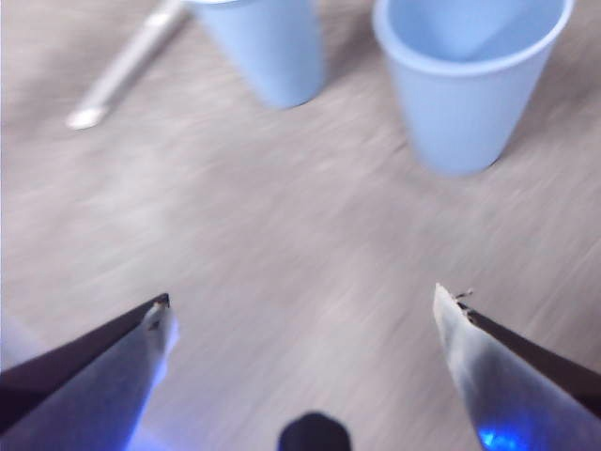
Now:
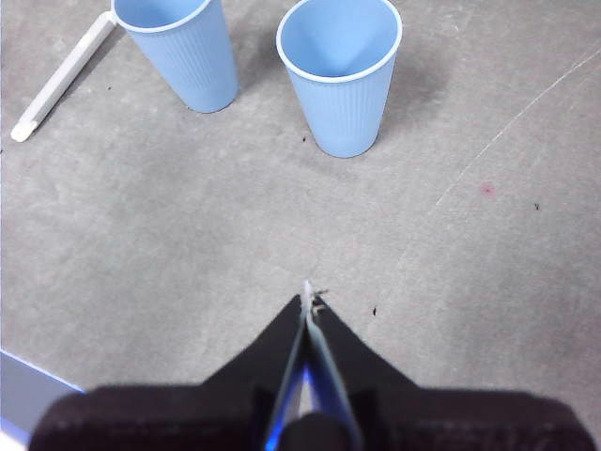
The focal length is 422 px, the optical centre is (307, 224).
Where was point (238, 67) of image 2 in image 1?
[328, 54]
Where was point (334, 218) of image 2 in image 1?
[434, 255]
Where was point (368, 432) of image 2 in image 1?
on the gripper
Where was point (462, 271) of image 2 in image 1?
out of view
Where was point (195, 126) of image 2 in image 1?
[270, 123]
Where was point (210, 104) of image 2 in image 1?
[289, 98]
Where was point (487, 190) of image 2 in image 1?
out of view
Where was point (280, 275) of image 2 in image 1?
[355, 323]
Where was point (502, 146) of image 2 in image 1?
out of view
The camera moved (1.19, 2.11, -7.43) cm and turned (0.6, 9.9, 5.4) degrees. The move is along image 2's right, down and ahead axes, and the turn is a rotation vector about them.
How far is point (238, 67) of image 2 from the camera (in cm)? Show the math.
Same point in image 1: (328, 54)
Lens distortion: small
With the camera's turn undone = (328, 54) rotated by (-0.6, -9.9, -5.4) degrees = (239, 60)
Parallax in y = 60 − 67 = -7 px, too small to triangulate
Depth ≈ 42.4 cm
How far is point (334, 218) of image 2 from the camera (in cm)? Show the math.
Same point in image 1: (434, 255)
Lens distortion: small
With the camera's turn undone = (434, 255) rotated by (-0.6, -9.9, -5.4) degrees = (360, 250)
Parallax in y = 250 − 218 = 32 px
Pixels from centre = 250 − 224 = 26 px
Depth = (focal length × move down − pixels from centre × move ahead) / parallax = (422 × 2.11 − 26 × (-7.43)) / 32 = (890.42 − (-193.18)) / 32 = 1083.6 / 32 = 33.9 cm
